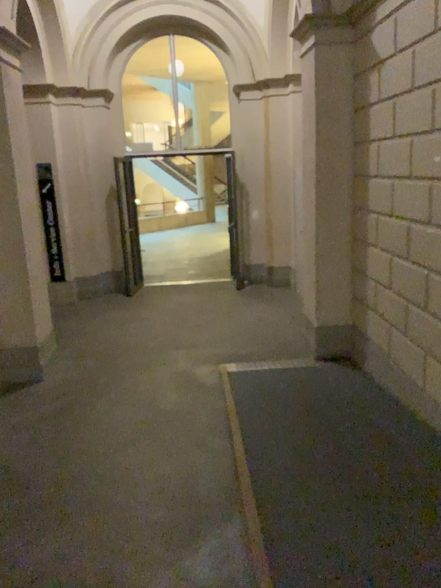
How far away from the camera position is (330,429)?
357 centimetres

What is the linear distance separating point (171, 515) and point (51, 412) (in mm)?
1773

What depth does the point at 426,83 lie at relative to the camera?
3.25m

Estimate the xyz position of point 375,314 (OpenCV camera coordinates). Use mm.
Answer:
(1314, 173, 4585)

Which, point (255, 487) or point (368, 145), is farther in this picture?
point (368, 145)

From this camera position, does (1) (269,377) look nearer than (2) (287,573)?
No

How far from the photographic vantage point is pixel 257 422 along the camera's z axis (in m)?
3.76

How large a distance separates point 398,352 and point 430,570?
6.64ft

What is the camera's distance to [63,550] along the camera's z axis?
9.22 ft

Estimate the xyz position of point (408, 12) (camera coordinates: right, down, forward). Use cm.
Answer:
(121, -182, 348)

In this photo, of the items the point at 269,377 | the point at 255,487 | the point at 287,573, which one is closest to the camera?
the point at 287,573

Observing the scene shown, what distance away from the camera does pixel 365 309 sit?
4.99m

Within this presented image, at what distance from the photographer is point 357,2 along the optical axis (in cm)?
433

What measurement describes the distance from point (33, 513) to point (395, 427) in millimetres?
2296

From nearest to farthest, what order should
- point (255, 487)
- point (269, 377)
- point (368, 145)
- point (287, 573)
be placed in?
point (287, 573), point (255, 487), point (368, 145), point (269, 377)

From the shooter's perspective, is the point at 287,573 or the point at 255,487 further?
the point at 255,487

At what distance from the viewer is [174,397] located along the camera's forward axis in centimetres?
465

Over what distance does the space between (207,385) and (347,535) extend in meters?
2.62

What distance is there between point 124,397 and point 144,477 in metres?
1.33

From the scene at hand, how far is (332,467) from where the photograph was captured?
9.98 ft

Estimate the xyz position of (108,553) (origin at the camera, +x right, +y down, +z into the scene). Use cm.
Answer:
(-57, 132, 278)

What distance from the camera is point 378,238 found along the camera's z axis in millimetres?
4342

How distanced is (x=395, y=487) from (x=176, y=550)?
116cm
